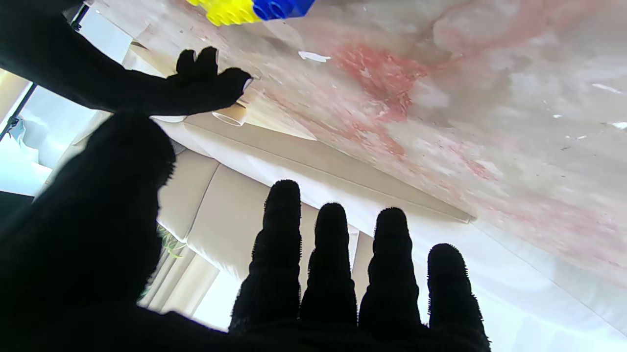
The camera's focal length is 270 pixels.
Is the spot at <319, 202> or is the spot at <549, 149> the farther one from the camera?
The spot at <319, 202>.
The spot at <549, 149> from the spot at <455, 16>, distance in cm?
12 cm.
the depth at the spot at <455, 16> in cm?
12 cm.
At what distance from the camera does the spot at <392, 49> appear in cm?
17 cm.
does the spot at <380, 184> exceed 100 cm in distance from the camera
No.
Q: distance between the spot at <319, 202> and the spot at <465, 188> in cm?
29 cm.
From this vantage point, how far off is the spot at <465, 188> in cm?
34 cm.
Report the point-to-point distance between the spot at <380, 184> and the spot at <392, 49>. I need it in cm.
38 cm.
